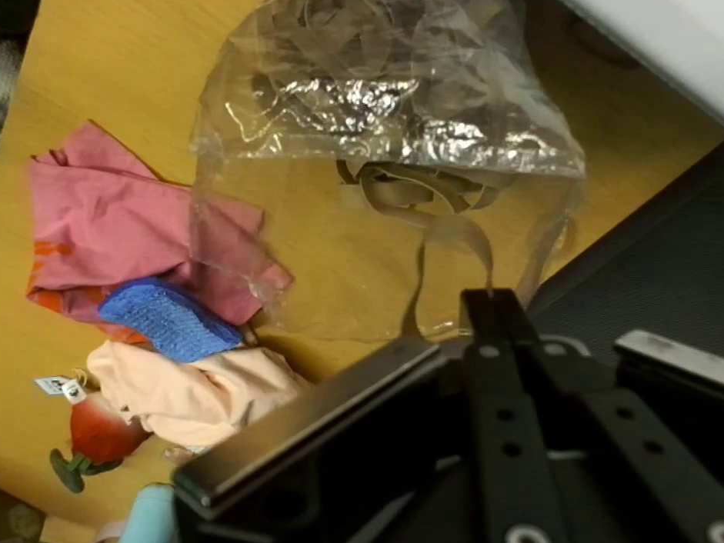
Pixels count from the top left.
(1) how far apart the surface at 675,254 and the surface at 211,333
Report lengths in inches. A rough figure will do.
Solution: approximately 16 inches
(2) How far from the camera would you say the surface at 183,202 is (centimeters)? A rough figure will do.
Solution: approximately 48 centimeters
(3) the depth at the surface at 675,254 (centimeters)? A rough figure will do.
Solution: approximately 45 centimeters
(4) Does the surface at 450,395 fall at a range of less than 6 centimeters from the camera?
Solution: no
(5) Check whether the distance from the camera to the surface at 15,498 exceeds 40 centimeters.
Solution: yes
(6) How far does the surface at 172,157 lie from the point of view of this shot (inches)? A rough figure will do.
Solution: approximately 19 inches
